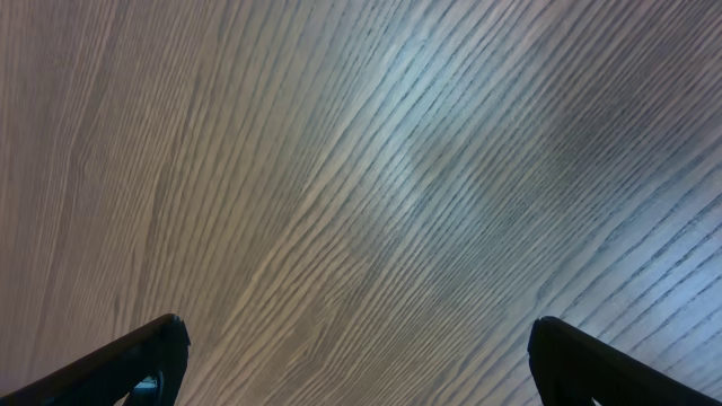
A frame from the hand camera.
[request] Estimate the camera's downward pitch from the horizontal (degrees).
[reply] About 65 degrees.
